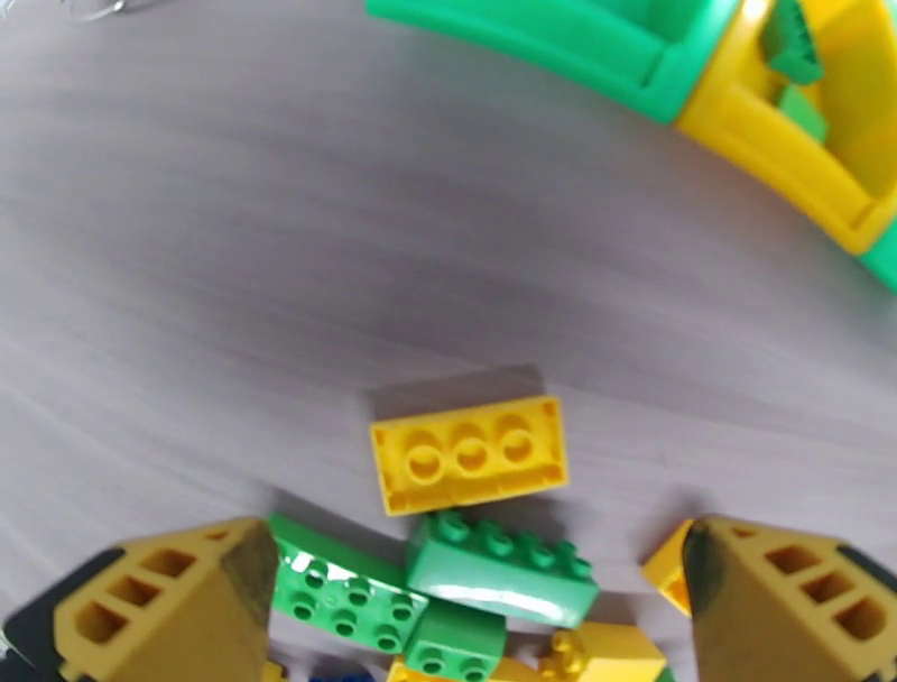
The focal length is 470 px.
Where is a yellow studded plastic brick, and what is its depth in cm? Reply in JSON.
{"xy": [469, 454], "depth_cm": 15.7}
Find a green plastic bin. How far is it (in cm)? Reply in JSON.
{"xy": [583, 45], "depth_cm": 13.5}
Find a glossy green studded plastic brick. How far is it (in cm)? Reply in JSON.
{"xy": [501, 570], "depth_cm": 13.3}
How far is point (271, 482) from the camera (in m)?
0.15
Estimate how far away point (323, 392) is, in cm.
15.8
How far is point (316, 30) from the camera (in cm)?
15.9
